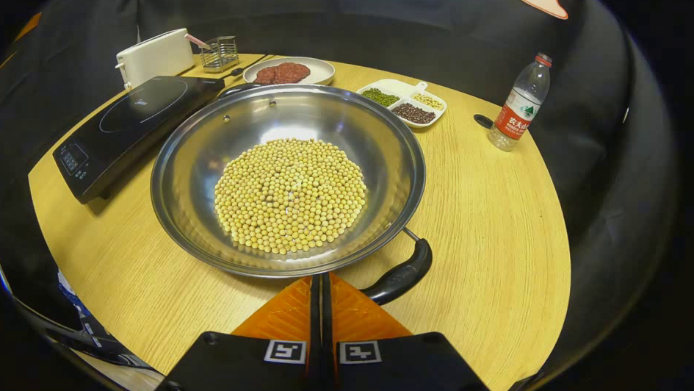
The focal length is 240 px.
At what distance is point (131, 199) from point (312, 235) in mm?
255

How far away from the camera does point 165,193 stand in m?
0.169

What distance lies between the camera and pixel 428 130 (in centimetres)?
39.2

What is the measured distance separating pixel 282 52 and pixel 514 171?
28.84 inches

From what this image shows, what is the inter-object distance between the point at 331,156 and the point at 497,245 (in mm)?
248

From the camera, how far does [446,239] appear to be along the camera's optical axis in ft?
0.833

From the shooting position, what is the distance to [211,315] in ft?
0.551

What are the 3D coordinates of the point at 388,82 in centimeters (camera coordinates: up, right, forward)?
(28.4, 10.1, 47.0)

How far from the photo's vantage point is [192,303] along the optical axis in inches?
6.70

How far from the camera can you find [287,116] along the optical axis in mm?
285

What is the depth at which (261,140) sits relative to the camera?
0.282 metres

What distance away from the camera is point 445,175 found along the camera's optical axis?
322 mm

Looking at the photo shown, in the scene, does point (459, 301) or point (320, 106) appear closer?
point (459, 301)

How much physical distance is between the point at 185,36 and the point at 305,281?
26.36 inches

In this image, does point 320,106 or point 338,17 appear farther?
point 338,17

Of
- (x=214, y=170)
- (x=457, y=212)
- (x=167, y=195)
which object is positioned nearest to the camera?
(x=167, y=195)

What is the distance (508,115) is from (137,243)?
0.600 metres

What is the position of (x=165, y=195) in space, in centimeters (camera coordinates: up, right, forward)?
(-0.4, -16.2, 16.8)

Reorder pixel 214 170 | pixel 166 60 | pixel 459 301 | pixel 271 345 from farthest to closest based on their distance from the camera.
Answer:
pixel 166 60 > pixel 214 170 > pixel 459 301 > pixel 271 345

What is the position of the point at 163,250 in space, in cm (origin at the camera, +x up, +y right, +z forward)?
(-7.4, -19.8, 19.6)

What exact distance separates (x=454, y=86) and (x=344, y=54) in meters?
0.331

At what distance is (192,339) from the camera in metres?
0.147

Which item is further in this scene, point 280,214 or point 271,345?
point 280,214
